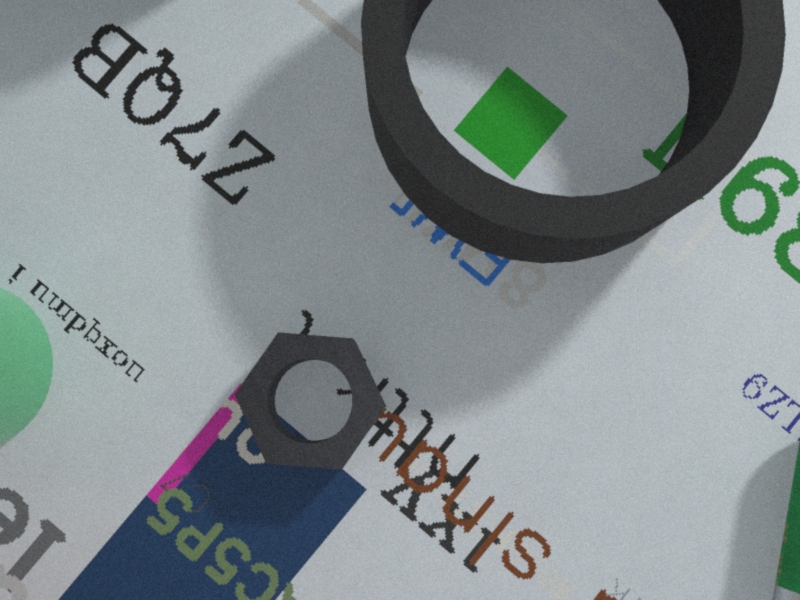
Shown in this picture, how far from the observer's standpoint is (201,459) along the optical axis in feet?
0.96

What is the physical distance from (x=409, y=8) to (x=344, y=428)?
0.10m

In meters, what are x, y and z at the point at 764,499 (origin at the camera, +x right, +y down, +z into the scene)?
(0.094, 0.051, 0.292)

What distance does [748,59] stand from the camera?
25.2cm

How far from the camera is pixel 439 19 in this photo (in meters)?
0.30

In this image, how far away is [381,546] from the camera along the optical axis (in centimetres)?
29.1

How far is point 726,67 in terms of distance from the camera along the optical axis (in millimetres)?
264

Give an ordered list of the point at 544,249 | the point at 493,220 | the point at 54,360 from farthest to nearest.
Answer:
the point at 54,360 > the point at 544,249 > the point at 493,220

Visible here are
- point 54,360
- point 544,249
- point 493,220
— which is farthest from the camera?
point 54,360

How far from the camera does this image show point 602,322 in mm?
296

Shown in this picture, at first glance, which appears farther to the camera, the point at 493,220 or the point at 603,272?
the point at 603,272

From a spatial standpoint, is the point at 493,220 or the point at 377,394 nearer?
the point at 493,220

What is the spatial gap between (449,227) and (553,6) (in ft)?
0.22

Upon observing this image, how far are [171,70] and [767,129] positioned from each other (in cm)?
15.9

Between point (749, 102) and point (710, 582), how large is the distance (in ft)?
0.40

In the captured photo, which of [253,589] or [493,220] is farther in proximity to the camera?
[253,589]

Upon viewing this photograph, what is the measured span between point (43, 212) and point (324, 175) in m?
0.07

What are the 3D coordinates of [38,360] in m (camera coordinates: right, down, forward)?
(-0.090, 0.015, 0.283)

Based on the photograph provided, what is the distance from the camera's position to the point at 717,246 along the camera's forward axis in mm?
297

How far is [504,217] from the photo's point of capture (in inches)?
9.82

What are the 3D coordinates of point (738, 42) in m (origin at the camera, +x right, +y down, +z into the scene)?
(0.076, -0.058, 0.256)

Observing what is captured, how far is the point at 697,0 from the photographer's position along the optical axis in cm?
28.0

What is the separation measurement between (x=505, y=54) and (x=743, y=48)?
0.07 metres
